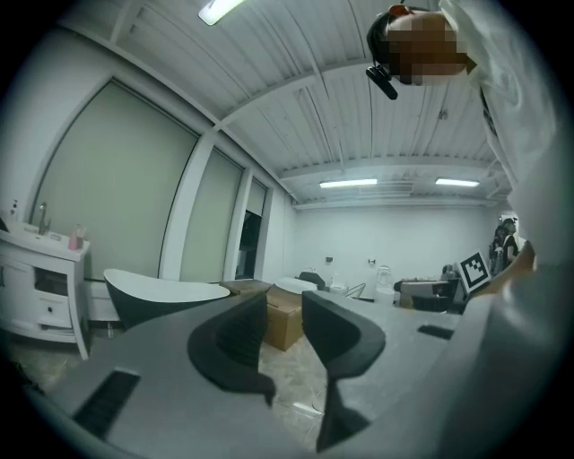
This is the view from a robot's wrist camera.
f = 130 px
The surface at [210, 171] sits 1.8 m from the camera.
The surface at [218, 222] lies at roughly 2.0 m from the camera.
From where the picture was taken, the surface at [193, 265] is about 1.6 m away.
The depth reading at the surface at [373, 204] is 3.1 m.
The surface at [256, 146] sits 2.2 m from the camera.
